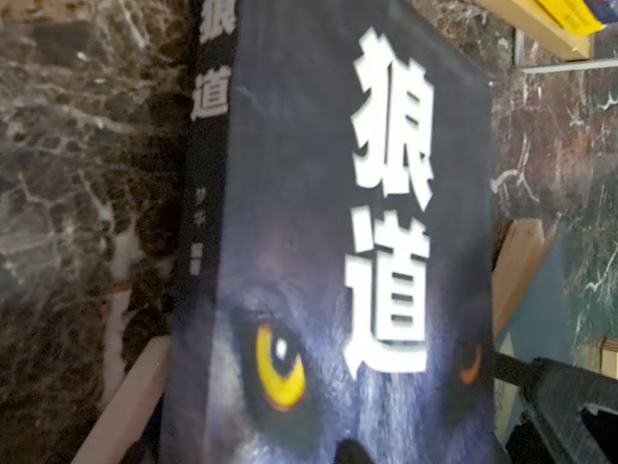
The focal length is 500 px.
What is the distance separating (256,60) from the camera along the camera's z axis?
0.11 m

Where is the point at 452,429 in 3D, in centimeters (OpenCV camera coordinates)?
(4.6, 6.0, 18.2)

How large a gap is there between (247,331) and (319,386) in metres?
0.03

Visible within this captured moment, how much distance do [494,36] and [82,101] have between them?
0.796 ft

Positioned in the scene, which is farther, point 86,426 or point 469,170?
point 469,170

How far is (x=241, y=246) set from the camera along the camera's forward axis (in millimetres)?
106

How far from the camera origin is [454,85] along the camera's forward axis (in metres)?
0.19

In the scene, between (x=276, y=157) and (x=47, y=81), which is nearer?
(x=47, y=81)

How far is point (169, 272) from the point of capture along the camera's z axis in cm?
12.1

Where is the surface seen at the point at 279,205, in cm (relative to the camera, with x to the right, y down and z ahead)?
(-0.8, -0.6, 11.6)

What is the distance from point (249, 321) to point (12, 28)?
0.234 ft

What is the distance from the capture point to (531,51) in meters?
0.33

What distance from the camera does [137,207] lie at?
11.2 centimetres

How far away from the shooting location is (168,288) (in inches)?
4.79

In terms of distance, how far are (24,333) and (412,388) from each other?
11.2 cm

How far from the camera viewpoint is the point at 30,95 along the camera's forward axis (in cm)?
8.9

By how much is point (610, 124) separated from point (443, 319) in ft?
1.51

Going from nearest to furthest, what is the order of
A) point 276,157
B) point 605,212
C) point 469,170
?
point 276,157 < point 469,170 < point 605,212

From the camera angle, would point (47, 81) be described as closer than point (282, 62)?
Yes

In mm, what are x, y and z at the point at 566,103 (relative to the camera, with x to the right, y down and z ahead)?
(192, -94, 405)

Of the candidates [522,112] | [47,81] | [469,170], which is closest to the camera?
[47,81]

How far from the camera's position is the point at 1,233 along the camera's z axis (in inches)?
3.48

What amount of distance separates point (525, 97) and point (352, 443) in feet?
0.94
